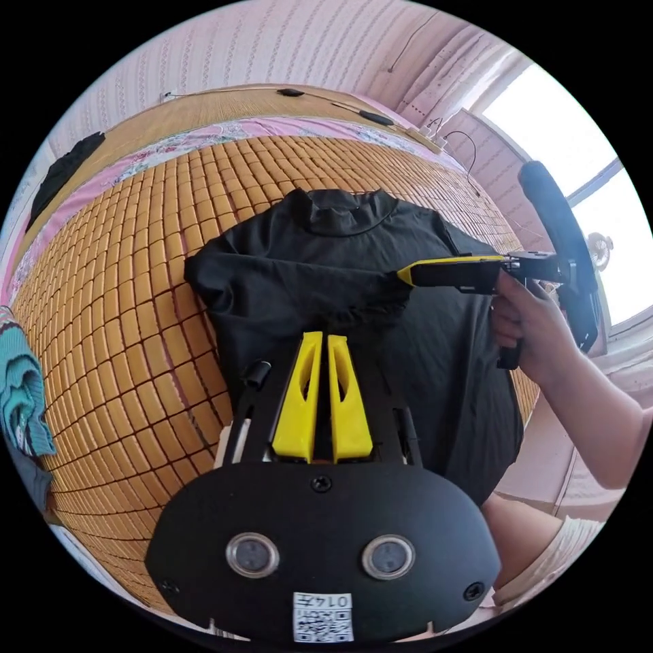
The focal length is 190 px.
range to the spot at <317, 183>:
0.26 m.
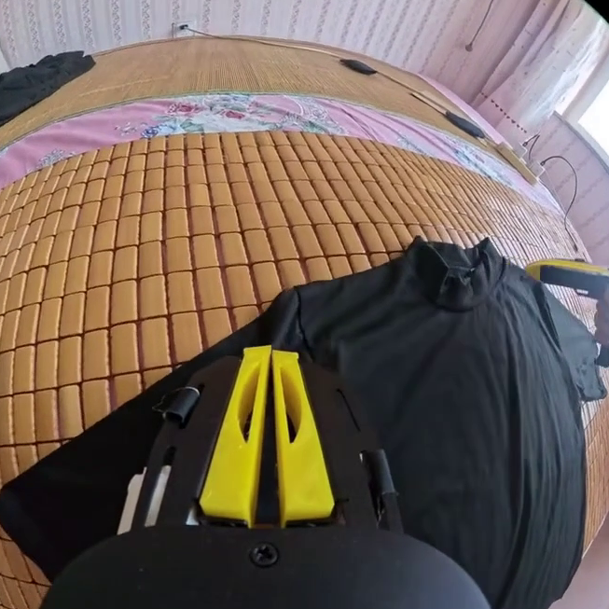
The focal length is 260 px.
range to the spot at <114, 344>:
0.17 m.
